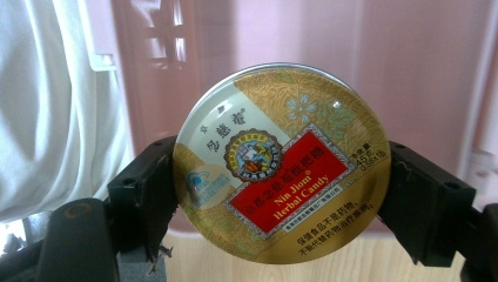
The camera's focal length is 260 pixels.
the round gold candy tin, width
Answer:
7.0 cm
